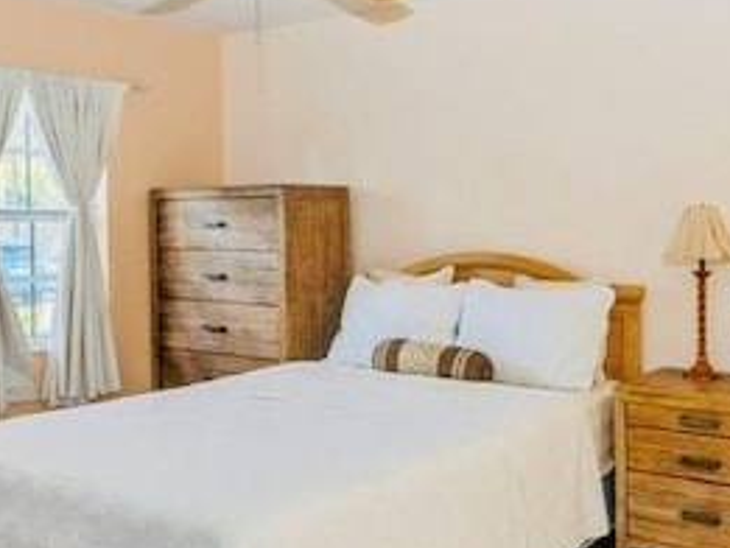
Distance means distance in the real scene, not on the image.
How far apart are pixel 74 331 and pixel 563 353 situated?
2397mm

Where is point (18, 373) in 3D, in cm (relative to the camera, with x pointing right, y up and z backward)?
(-151, -44, -436)

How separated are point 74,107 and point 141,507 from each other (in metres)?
2.76

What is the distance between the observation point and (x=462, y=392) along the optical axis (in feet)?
10.5

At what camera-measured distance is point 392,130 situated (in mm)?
4365

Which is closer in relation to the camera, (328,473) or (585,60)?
(328,473)

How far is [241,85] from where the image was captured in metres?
5.11

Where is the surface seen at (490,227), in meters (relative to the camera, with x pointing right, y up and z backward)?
(0.58, 0.21, -3.99)

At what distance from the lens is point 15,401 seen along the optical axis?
4.44 metres

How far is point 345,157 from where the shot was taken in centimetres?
460

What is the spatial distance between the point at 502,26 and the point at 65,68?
2096 millimetres

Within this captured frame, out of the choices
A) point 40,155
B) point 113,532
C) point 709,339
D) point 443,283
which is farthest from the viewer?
point 40,155

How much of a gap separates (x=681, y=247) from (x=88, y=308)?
281cm

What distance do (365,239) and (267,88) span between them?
1077 mm

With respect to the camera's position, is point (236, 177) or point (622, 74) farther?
point (236, 177)

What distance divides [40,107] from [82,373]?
1.25 metres

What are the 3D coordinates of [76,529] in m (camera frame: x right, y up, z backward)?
(-0.66, -0.61, -2.31)

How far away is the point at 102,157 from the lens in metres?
4.59

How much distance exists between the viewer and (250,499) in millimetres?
2169

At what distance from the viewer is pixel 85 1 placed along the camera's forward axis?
14.7 feet

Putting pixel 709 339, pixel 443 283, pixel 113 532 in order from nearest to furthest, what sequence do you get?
pixel 113 532, pixel 709 339, pixel 443 283

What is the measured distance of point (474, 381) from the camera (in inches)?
132

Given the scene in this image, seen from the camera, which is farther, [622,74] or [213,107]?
[213,107]
